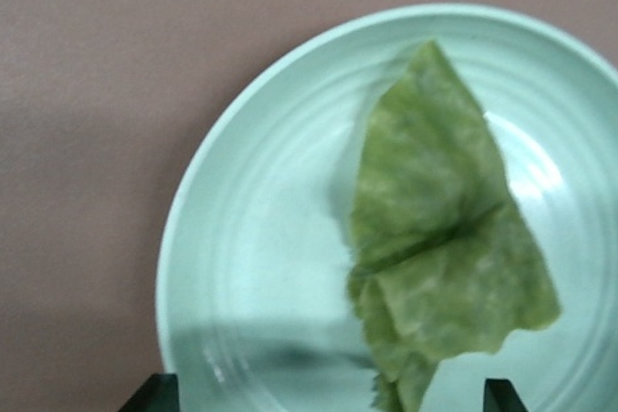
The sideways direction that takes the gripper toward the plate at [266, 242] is left.
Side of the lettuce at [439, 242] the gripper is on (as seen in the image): left
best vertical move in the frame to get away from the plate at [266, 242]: down
